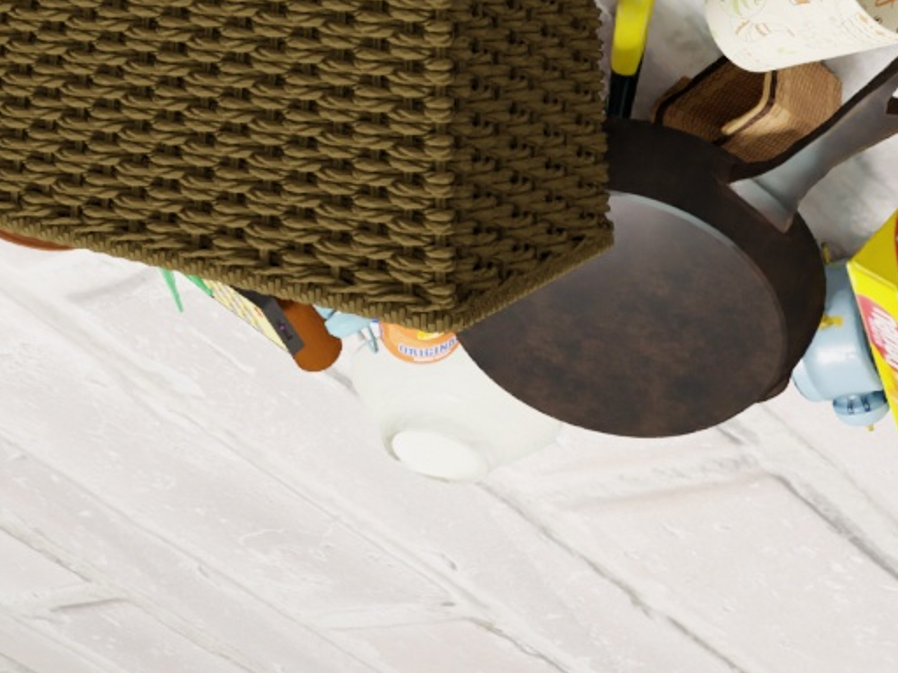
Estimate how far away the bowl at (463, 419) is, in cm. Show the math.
Edge pixels: (354, 348), (505, 465)
Real span ≈ 15.2 cm
Apparent span = √((505 - 354)² + (465 - 348)²) = 191 px
Focal length ≈ 1610 px
Distance from the camera = focal length × real span / apparent span = 1610 × 15.2 / 191 = 128.1 cm
